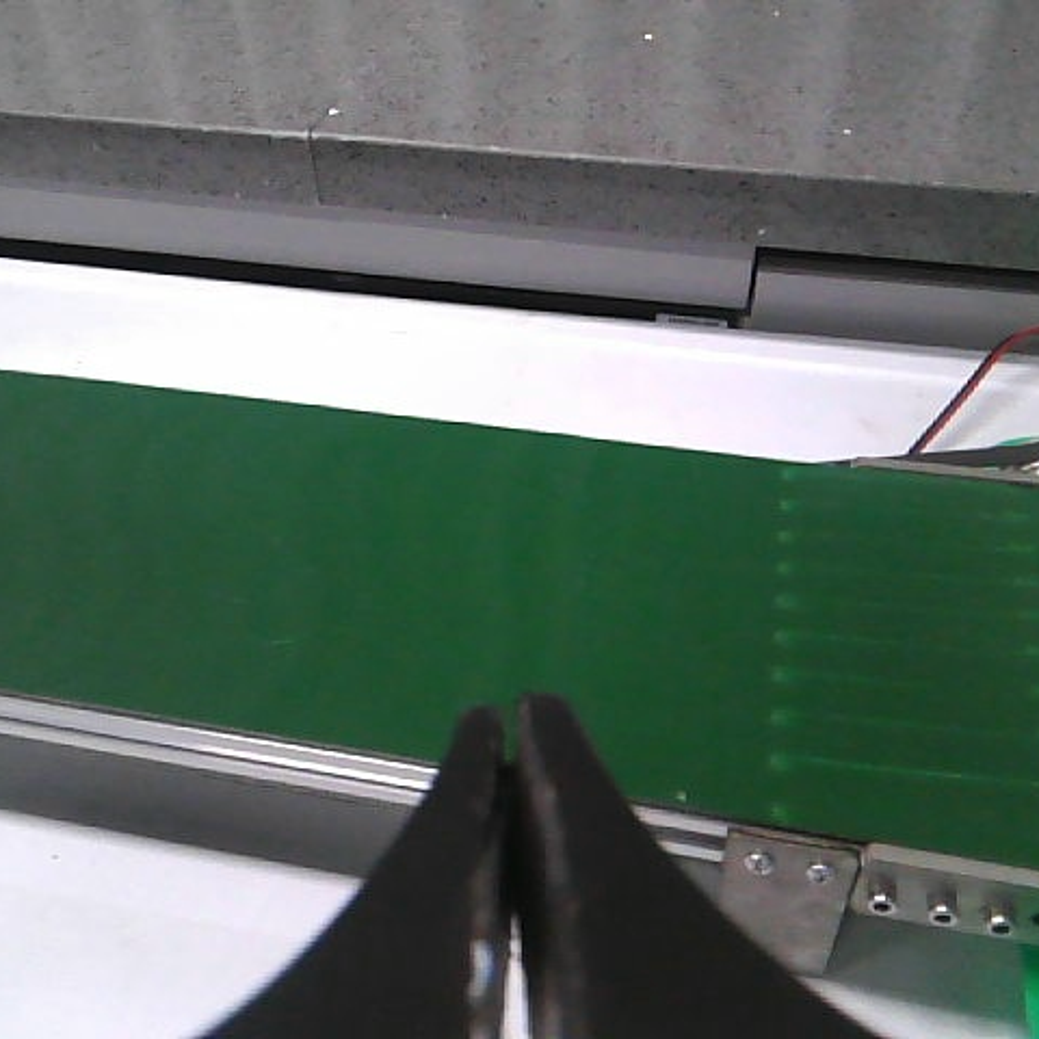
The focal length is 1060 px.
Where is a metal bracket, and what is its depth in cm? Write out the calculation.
Position in the image: (786, 882)
Endpoints: (721, 888), (842, 912)
Apparent span = √((842 − 721)² + (912 − 888)²) = 123 px
True span ≈ 3.3 cm
Distance = focal length × true span / apparent span = 1060 × 3.3 / 123 = 28.4 cm
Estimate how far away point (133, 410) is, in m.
0.423
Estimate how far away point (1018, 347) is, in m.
0.538
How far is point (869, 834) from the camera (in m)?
0.279
